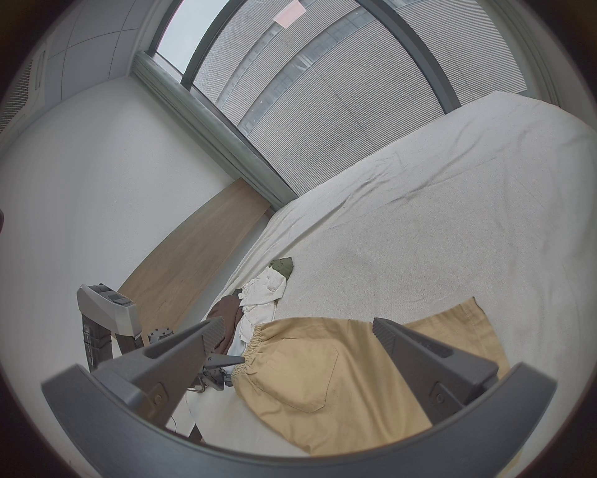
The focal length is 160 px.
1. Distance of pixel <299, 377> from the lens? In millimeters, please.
215
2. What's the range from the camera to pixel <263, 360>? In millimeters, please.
280
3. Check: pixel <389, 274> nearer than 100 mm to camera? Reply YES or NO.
NO.
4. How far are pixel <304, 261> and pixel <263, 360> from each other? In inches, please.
12.8
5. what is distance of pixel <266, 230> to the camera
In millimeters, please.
1226
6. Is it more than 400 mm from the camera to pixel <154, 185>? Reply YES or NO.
YES.
